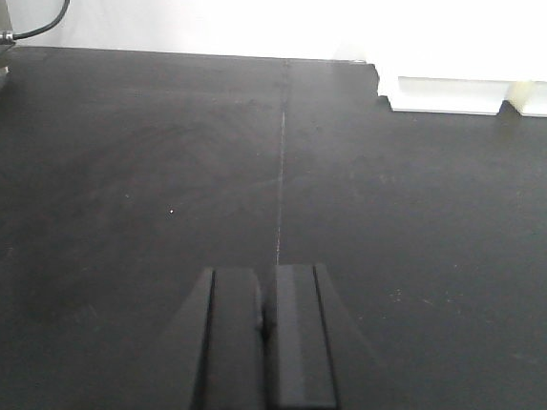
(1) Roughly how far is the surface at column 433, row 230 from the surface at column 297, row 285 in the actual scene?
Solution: approximately 12.6 inches
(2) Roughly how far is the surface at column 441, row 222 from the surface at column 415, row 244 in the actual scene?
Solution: approximately 1.6 inches
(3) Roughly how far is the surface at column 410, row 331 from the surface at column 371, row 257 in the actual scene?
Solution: approximately 2.7 inches
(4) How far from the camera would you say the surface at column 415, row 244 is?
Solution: approximately 14.9 inches
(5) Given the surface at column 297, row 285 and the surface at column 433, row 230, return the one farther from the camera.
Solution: the surface at column 433, row 230
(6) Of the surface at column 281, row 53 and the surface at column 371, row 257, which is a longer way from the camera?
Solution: the surface at column 281, row 53
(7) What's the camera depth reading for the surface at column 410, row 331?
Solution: approximately 12.1 inches
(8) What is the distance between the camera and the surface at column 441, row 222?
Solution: approximately 15.9 inches
